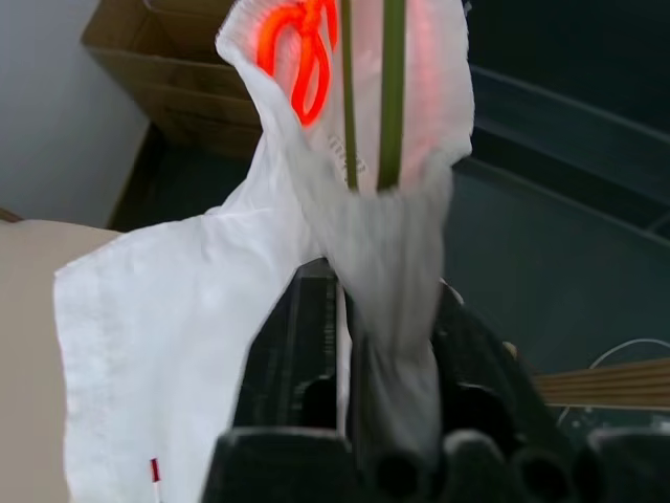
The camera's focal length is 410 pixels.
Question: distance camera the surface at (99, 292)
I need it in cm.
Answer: 31 centimeters

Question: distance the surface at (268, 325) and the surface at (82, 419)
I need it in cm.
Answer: 28 centimeters

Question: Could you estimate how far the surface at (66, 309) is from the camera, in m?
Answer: 0.31 meters

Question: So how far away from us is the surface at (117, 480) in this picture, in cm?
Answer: 26 centimeters

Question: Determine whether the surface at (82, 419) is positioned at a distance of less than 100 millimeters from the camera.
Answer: No

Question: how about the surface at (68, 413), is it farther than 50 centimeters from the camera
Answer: No

